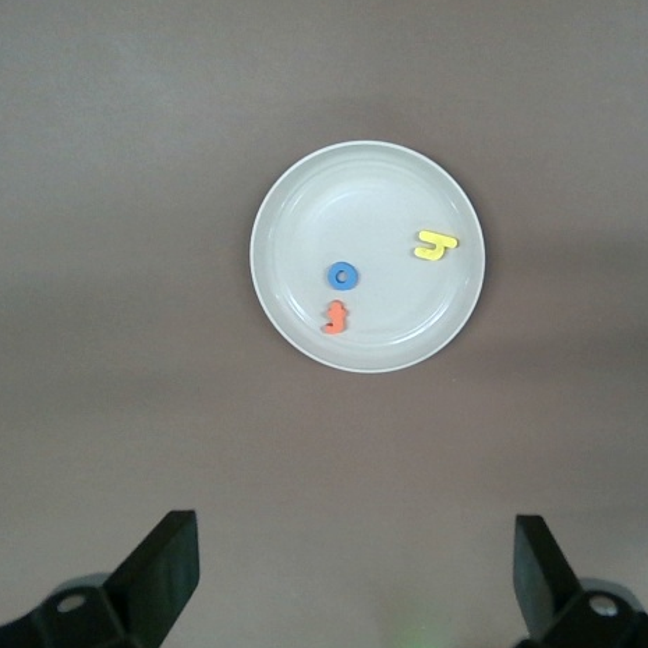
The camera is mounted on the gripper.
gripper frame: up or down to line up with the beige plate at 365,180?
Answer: up
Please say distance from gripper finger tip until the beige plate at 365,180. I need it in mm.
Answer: ~338 millimeters
